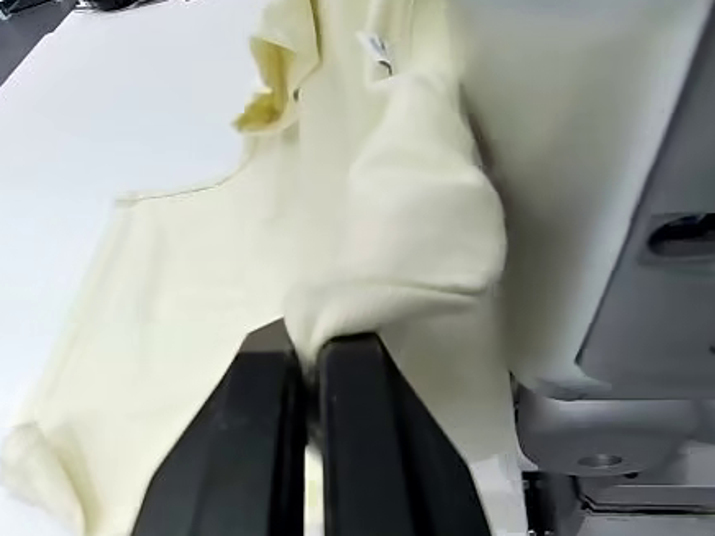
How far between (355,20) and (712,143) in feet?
0.38

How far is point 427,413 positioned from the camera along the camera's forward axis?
0.07 meters

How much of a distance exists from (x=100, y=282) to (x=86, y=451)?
16.1cm

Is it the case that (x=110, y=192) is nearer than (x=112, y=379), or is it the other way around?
(x=112, y=379)

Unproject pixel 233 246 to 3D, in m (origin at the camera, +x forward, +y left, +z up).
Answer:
(0.409, 0.102, 0.017)

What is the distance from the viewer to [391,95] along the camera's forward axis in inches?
4.75

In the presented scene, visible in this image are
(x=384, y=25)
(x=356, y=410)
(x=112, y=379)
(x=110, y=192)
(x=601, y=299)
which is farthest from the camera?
(x=110, y=192)

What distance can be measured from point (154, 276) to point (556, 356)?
36.6cm

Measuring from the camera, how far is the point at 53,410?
0.33 m

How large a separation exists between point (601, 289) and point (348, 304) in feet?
0.17

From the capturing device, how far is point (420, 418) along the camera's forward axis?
6.6cm

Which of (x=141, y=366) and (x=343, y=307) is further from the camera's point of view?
(x=141, y=366)

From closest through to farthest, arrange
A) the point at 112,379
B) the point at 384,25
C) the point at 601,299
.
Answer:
the point at 601,299
the point at 384,25
the point at 112,379

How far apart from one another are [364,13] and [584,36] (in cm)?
8.9

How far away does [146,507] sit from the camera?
0.06 metres

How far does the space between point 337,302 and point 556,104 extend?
1.99 inches

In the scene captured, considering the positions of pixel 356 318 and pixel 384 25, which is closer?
pixel 356 318

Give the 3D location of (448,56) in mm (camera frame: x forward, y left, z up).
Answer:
(117, -20, 47)

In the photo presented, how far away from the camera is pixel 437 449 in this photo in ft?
0.21

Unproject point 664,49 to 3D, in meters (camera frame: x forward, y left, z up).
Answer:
(0.074, -0.043, 0.030)

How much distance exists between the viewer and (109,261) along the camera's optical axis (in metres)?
0.43

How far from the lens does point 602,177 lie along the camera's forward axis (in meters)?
0.08

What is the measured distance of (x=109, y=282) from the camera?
41.3 centimetres
